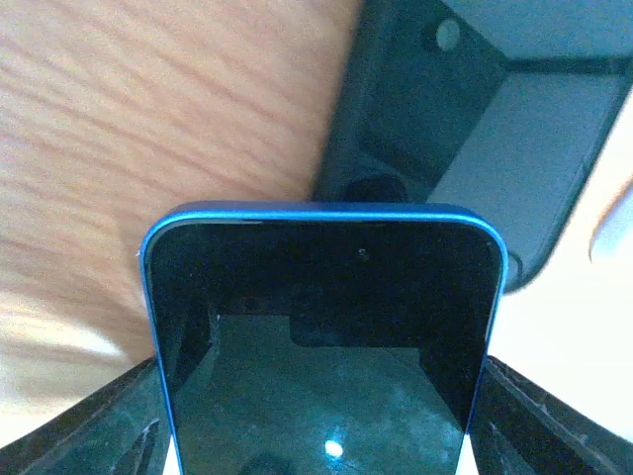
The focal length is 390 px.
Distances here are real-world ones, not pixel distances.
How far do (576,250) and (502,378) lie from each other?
8.4 centimetres

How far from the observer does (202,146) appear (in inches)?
3.11

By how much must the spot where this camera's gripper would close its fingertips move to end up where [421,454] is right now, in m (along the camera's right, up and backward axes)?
(0.026, -0.019, 0.000)

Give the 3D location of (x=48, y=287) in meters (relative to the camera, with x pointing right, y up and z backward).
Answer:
(-0.055, -0.010, -0.079)

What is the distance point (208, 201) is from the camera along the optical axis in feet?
0.27

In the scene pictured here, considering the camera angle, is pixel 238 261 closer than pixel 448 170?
Yes

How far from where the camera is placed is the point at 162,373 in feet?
0.28

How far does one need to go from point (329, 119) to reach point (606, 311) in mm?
151

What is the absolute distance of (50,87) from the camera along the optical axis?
0.07 metres

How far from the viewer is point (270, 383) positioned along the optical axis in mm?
87

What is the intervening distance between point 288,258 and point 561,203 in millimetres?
94

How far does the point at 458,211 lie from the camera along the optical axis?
0.252ft

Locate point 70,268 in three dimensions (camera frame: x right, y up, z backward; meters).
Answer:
(-0.050, -0.006, -0.079)

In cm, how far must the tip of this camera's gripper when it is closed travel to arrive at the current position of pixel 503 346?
8.6

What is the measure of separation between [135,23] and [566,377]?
202mm

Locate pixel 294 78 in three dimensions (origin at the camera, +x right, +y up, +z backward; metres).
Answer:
(-0.004, 0.033, -0.080)

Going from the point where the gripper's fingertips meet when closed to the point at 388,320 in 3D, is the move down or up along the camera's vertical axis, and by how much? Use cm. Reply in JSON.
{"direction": "up", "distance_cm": 1.8}

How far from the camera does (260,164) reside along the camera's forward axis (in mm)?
85

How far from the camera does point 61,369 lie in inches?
3.44

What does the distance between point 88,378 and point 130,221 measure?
41 millimetres

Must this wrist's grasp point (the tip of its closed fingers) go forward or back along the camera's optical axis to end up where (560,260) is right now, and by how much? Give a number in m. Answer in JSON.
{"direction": "forward", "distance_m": 0.040}

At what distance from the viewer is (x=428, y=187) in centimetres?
9.6

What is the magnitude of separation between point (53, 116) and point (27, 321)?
1.71 inches
